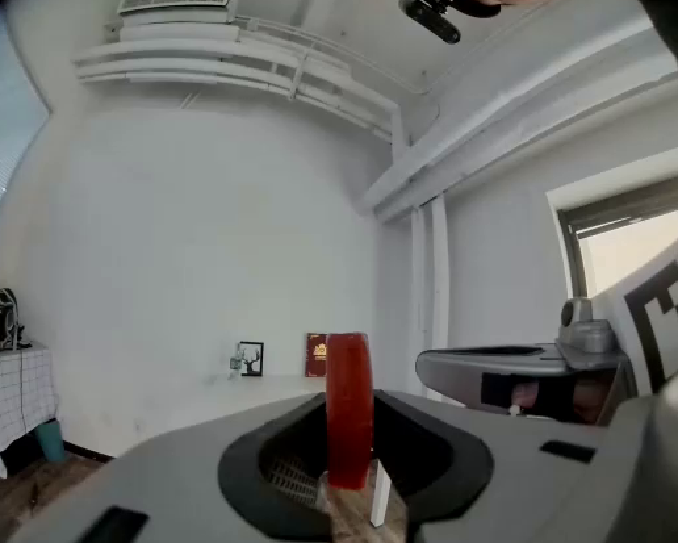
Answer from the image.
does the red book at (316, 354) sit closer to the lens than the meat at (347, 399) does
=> no
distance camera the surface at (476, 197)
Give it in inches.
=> 44.1 in
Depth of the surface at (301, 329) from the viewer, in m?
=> 1.189 m
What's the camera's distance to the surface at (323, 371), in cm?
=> 113.2 cm
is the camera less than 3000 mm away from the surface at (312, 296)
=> yes
